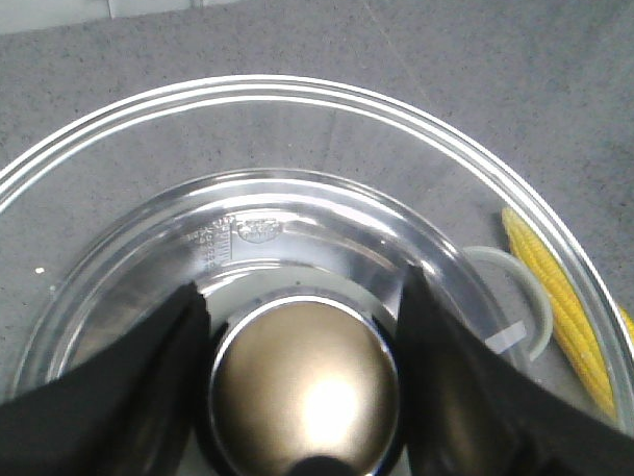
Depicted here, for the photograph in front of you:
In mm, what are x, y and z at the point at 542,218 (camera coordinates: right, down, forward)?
(73, -7, 167)

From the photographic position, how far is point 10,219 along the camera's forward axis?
0.396 metres

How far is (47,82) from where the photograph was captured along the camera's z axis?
464 millimetres

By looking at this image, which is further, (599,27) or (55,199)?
(599,27)

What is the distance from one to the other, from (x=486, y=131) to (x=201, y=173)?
11.25 inches

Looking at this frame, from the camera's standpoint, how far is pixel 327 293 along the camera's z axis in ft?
0.346

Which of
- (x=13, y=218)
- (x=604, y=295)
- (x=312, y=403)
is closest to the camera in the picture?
(x=312, y=403)

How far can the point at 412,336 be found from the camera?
10.9cm

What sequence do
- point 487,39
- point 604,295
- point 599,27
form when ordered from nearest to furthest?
point 604,295 < point 487,39 < point 599,27

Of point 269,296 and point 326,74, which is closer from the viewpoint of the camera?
point 269,296

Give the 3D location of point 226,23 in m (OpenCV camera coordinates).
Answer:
(-0.097, -0.230, 0.538)

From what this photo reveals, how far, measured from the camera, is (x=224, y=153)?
0.454m

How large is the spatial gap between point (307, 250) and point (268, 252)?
13mm

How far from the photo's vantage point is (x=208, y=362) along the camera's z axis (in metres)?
0.099

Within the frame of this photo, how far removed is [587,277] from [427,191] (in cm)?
31.1

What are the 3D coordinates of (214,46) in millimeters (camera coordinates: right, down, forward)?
(-105, -198, 519)

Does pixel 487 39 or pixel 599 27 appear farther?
pixel 599 27

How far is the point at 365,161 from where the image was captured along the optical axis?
1.549 ft

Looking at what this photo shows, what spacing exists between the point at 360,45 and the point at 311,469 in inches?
20.83

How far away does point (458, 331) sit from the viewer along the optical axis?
3.74 inches

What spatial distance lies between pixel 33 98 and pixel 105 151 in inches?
3.51

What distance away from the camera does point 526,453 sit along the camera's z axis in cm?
6.9

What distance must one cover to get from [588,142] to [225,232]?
48.5cm
